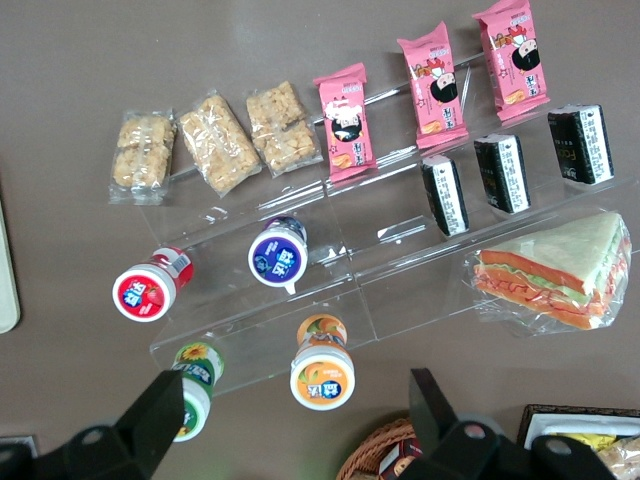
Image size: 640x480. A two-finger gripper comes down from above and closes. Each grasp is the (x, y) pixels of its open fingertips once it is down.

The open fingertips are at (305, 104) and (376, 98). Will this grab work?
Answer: Yes

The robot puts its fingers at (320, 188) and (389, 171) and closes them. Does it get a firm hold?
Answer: No

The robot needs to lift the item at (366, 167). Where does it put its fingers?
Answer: [[316, 130], [372, 120]]

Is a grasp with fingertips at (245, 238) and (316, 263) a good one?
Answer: Yes

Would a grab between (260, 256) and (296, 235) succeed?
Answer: No

